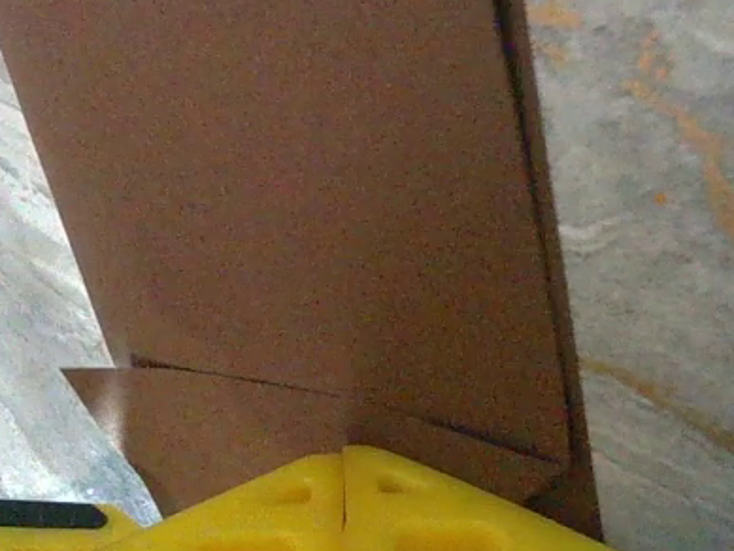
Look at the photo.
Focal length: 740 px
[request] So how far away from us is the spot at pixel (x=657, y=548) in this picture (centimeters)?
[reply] About 6.9 cm.
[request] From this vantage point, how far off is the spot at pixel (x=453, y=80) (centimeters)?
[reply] About 6.3 cm.
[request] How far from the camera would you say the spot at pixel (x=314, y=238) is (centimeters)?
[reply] About 8.4 cm.
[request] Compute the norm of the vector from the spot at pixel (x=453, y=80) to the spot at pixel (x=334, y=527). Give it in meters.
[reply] About 0.044 m.
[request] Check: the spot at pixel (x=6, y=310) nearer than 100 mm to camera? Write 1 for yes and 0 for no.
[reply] 0
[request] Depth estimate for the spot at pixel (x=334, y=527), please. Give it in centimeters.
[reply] About 7.4 cm.
